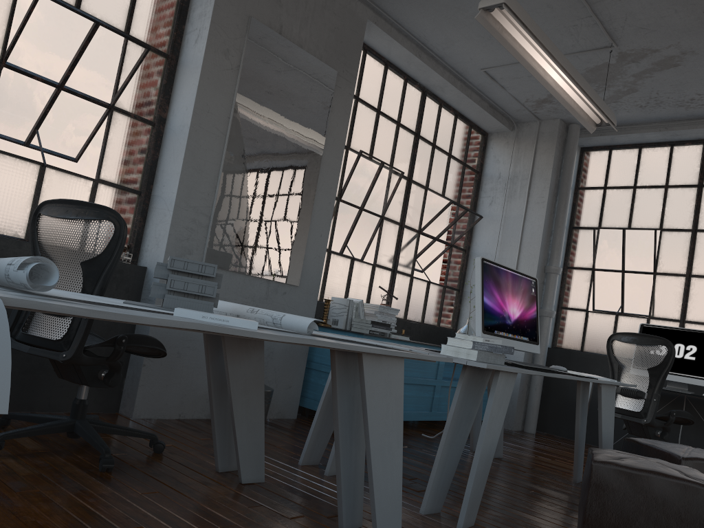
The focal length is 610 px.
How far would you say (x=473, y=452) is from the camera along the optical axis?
4.48 meters

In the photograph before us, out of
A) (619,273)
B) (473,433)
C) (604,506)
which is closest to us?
(604,506)

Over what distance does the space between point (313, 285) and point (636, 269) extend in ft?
11.8

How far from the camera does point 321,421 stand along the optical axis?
3.24 m

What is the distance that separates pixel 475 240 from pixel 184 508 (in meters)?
5.14

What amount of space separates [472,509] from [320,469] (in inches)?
34.2

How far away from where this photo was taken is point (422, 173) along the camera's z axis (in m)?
6.08

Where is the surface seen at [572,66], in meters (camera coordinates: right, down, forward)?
(1.45, -1.41, 4.01)

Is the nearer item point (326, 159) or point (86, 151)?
point (326, 159)

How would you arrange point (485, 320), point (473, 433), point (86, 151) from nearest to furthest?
point (485, 320) < point (473, 433) < point (86, 151)

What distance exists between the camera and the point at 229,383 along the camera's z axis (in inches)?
101

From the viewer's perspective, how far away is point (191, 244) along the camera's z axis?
12.4ft

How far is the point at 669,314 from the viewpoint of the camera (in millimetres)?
5988

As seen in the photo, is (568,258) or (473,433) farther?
(568,258)

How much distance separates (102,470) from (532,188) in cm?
523

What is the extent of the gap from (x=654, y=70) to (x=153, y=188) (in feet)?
13.5

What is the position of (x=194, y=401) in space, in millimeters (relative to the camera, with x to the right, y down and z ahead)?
(-1004, 772, 3893)

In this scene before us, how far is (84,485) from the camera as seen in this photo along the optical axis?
2.27m

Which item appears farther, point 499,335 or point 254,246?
point 254,246

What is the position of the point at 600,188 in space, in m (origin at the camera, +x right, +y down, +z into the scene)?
(2.70, -1.01, 6.63)

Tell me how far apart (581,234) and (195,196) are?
4.55 meters

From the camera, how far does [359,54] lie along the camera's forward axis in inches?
188

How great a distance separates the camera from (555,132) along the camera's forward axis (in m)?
6.38
